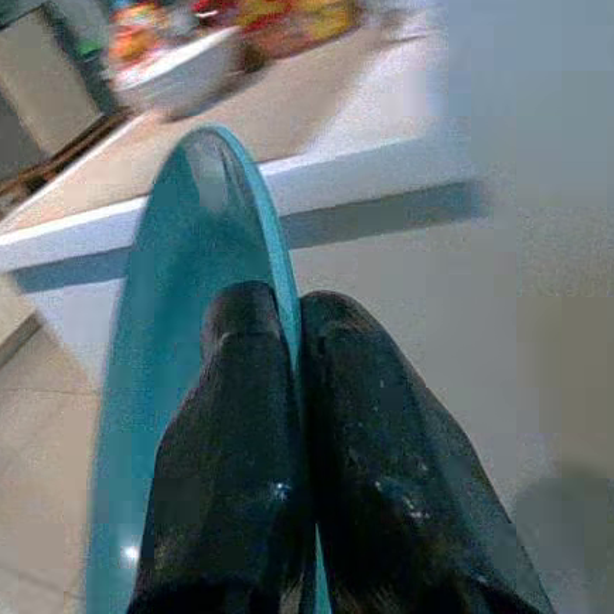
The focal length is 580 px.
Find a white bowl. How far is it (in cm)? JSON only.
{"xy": [177, 84], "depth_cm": 63.6}
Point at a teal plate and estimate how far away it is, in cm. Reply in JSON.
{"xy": [208, 231], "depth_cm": 19.2}
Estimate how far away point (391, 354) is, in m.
0.073
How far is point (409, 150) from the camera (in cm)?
30.9
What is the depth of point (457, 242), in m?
0.335
